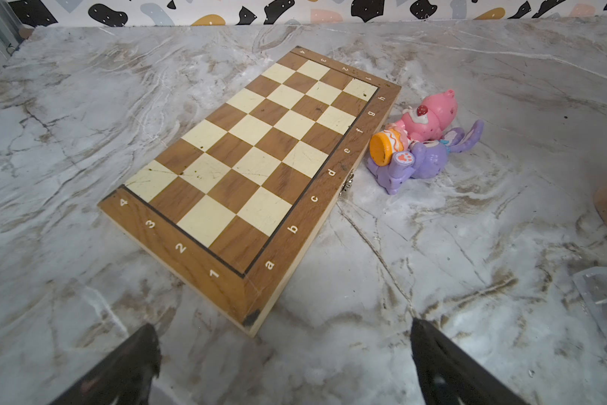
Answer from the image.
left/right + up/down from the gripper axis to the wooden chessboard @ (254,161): Left by 2.4 cm; up by 2.3 cm.
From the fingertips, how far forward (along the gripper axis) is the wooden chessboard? 11.2 cm.
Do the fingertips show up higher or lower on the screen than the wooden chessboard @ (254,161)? Lower.
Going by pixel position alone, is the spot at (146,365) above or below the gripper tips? Below.
